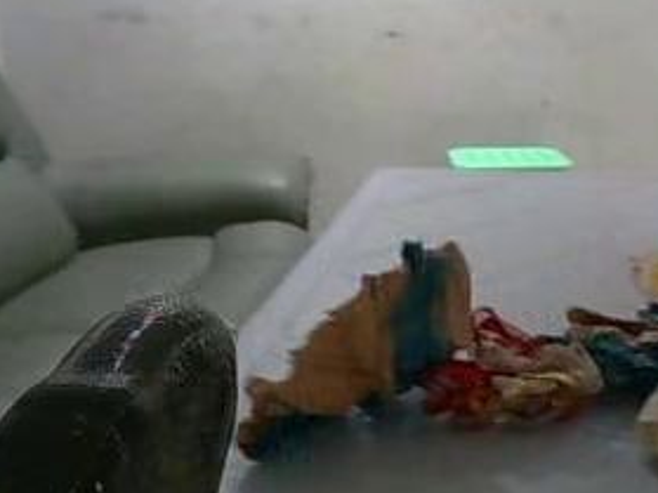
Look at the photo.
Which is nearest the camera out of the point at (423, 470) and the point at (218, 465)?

The point at (218, 465)

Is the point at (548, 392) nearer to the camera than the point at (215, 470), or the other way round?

The point at (215, 470)

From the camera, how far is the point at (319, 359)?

44.2 centimeters

